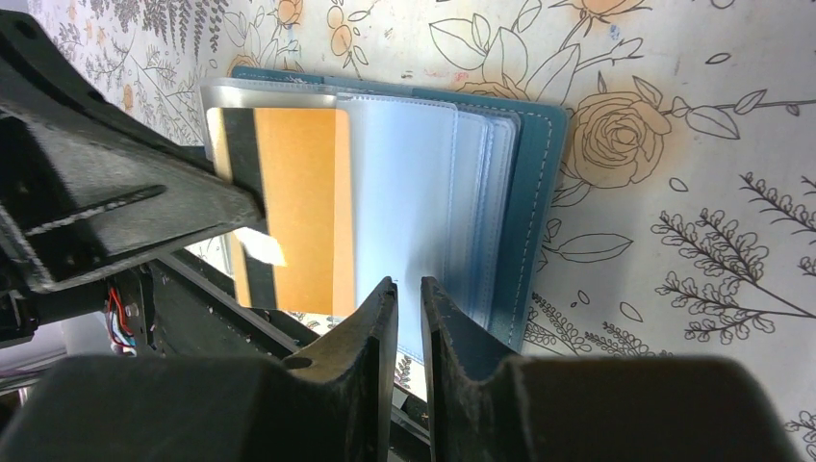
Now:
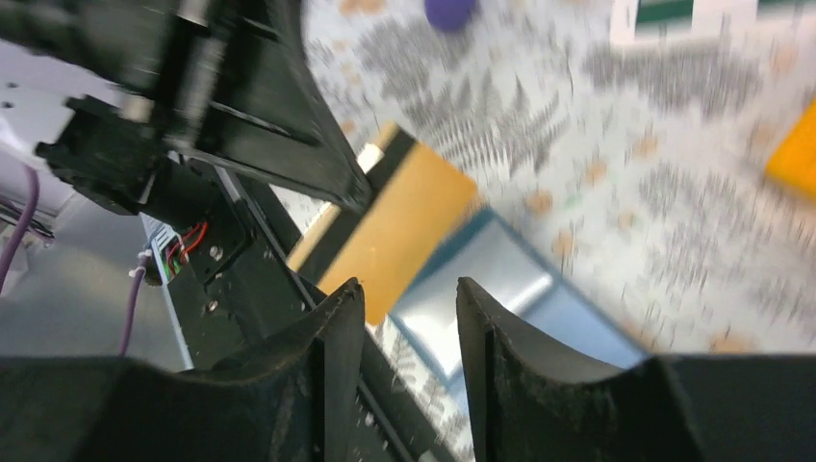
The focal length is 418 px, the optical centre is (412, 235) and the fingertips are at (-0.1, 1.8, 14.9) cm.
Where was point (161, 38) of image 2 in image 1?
out of view
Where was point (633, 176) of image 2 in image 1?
out of view
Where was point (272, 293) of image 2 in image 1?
[189, 309]
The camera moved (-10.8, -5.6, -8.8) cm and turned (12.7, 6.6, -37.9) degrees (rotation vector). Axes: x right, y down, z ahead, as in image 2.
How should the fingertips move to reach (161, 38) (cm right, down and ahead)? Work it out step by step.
Same point in image 1: out of view, so can't triangulate
Depth ≈ 15.7 cm
Right of the camera ≈ -9.6 cm
Down from the camera ≈ -7.5 cm
From the fingertips = (right, down, depth) − fingertips = (-9.6, -7.5, 15.7) − (-0.1, 1.8, 14.9) = (-9.5, -9.3, 0.8) cm
If I closed now, would that point be between the fingertips? no
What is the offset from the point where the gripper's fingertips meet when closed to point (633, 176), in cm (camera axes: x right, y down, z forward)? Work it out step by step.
Same point in image 1: out of view, so can't triangulate
Depth ≈ 27.3 cm
Right of the camera ≈ 14.6 cm
Down from the camera ≈ -3.9 cm
From the fingertips = (right, down, depth) − fingertips = (14.6, -3.9, 27.3) − (-0.1, 1.8, 14.9) = (14.7, -5.7, 12.4) cm
If I closed now, would that point be between the fingertips? no
